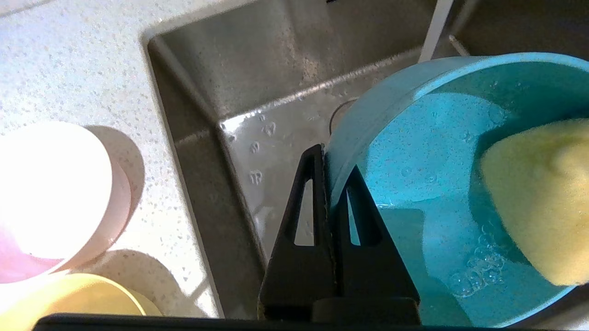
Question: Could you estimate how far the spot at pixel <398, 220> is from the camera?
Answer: 0.166 m.

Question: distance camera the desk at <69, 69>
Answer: 0.359 m.

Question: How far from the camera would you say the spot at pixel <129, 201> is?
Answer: 0.265 m.

